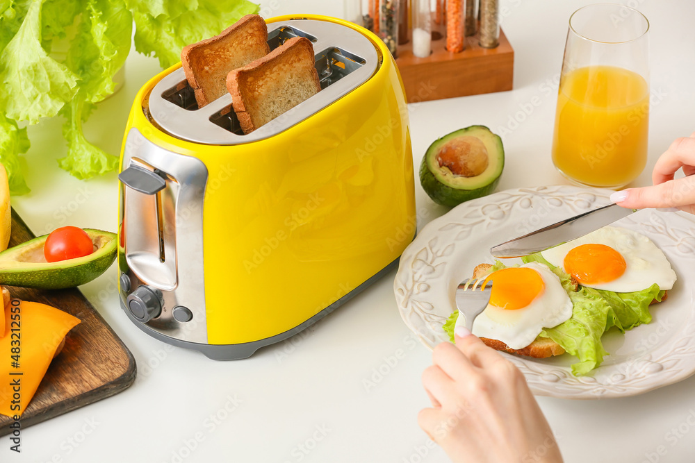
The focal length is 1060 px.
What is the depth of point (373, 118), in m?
0.746
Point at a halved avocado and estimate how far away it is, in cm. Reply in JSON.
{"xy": [462, 166], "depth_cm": 87.5}
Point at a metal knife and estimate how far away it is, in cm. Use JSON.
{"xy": [561, 232], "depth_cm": 74.6}
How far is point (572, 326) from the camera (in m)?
0.728
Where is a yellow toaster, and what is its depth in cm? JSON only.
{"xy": [265, 198], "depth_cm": 70.7}
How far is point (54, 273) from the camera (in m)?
0.776
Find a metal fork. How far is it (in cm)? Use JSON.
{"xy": [472, 299], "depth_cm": 73.0}
